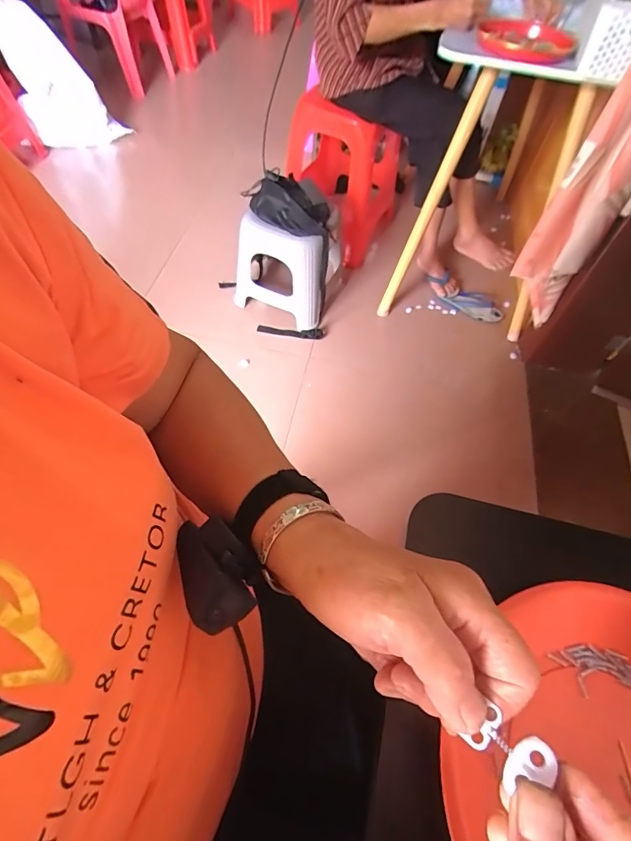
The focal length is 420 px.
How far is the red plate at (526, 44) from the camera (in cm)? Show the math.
Edges: (476, 32), (575, 49)
Physical size ~ 22.2 cm
Size in pixels = sqrt((575 - 476)**2 + (49 - 32)**2) = 100 px
Distance from the camera = focal length * physical size / size in pixels = 420 * 22.2 / 100 = 93.2 cm
